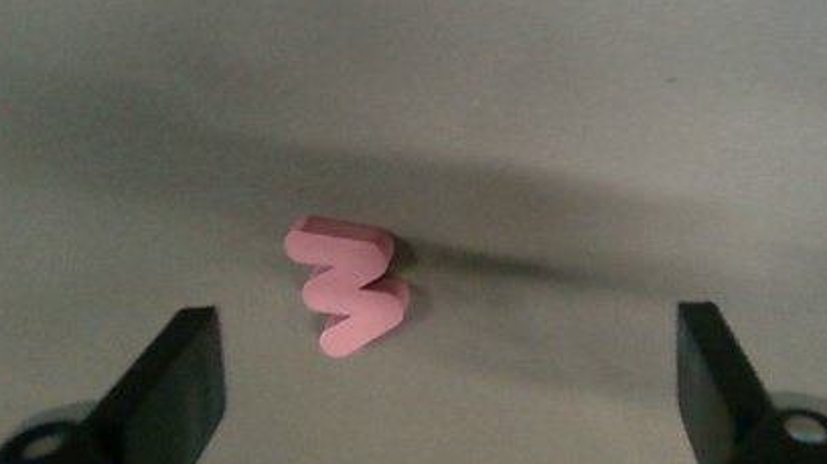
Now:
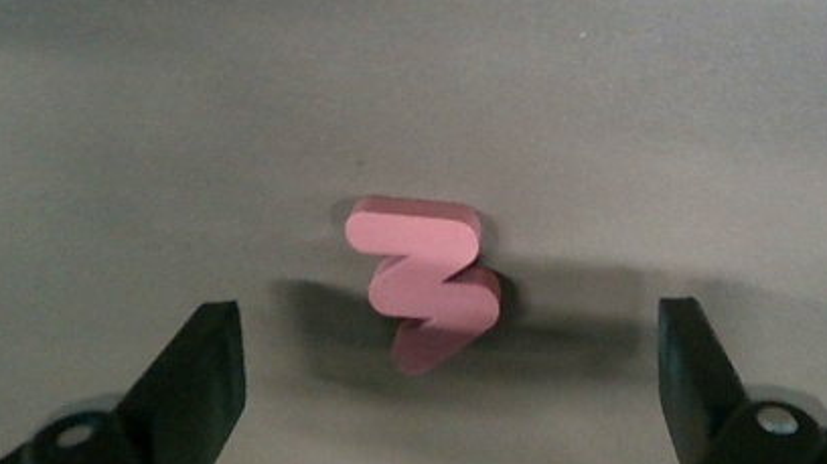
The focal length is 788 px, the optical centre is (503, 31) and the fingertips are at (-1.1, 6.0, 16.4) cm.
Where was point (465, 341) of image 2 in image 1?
[379, 333]
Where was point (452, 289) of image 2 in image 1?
[368, 294]
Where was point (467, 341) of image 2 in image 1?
[380, 333]
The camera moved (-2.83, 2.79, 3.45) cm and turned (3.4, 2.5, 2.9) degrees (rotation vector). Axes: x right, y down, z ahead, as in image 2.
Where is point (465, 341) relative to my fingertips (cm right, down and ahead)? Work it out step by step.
In image 1: (379, 333)
Lens distortion: small
Corrected for the turn = (379, 333) rotated by (-3.4, -2.5, -2.9) degrees = (357, 398)
Parallax in x = 357 - 465 = -108 px
Pixels from centre = 357 - 503 = -146 px
Depth = (focal length × move right - pixels from centre × move ahead) / parallax = (788 × (-2.83) - (-146) × 3.45) / (-108) = (-2230.04 - (-503.7)) / (-108) = -1726.34 / (-108) = 16.0 cm
Right of the camera = (x - centre x) × depth / focal length = (465 - 503) × 16.0 / 788 = -0.8 cm
Down from the camera = (y - centre y) × depth / focal length = (341 - 31) × 16.0 / 788 = 6.3 cm
From the fingertips = (right, down, depth) - fingertips = (-0.8, 6.3, 16.0) - (-1.1, 6.0, 16.4) = (0.3, 0.3, -0.4) cm
Between the fingers? yes
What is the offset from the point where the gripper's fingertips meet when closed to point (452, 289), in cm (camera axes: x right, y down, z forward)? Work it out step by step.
In image 1: (368, 294)
Lens distortion: small
Corrected for the turn = (368, 294) rotated by (-3.4, -2.5, -2.9) degrees = (344, 357)
Parallax in x = 344 - 452 = -108 px
Pixels from centre = 344 - 503 = -159 px
Depth = (focal length × move right - pixels from centre × move ahead) / parallax = (788 × (-2.83) - (-159) × 3.45) / (-108) = (-2230.04 - (-548.55)) / (-108) = -1681.49 / (-108) = 15.6 cm
Right of the camera = (x - centre x) × depth / focal length = (452 - 503) × 15.6 / 788 = -1.0 cm
Down from the camera = (y - centre y) × depth / focal length = (289 - 31) × 15.6 / 788 = 5.1 cm
From the fingertips = (right, down, depth) - fingertips = (-1.0, 5.1, 15.6) - (-1.1, 6.0, 16.4) = (0.1, -0.9, -0.8) cm
Between the fingers? yes
